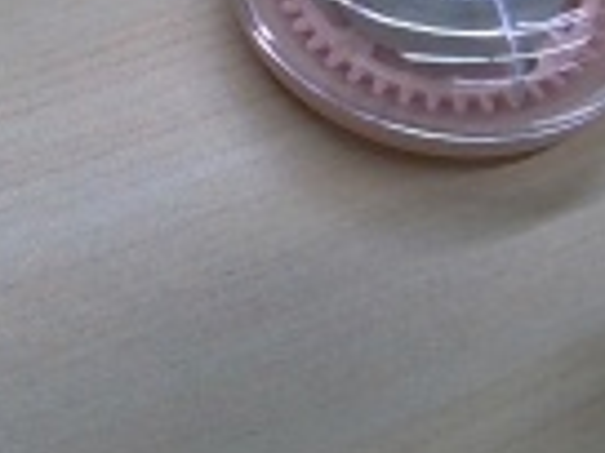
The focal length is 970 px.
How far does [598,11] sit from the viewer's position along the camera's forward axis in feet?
0.361

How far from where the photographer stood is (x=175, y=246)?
10.5 cm

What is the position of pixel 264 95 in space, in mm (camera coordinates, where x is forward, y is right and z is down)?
(116, -5, -16)

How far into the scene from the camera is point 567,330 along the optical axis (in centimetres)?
10.7

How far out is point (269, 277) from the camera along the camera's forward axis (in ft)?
0.344

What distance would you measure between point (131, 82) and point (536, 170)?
0.048 meters

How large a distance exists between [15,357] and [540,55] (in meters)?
0.064

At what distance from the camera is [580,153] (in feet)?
0.383

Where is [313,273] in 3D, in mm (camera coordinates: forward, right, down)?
(106, 1, 5)

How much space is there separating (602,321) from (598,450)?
1.4 cm

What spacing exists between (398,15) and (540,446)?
0.047 meters

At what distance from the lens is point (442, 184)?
11.3 centimetres

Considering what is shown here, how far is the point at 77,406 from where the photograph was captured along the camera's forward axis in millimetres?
96

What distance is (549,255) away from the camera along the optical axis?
0.110 meters

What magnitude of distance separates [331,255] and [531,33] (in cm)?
3.1

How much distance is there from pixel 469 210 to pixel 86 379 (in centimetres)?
4.6

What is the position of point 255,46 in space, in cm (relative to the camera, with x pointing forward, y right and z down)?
(11.3, -0.6, -2.1)

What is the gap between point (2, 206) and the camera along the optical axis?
0.105m
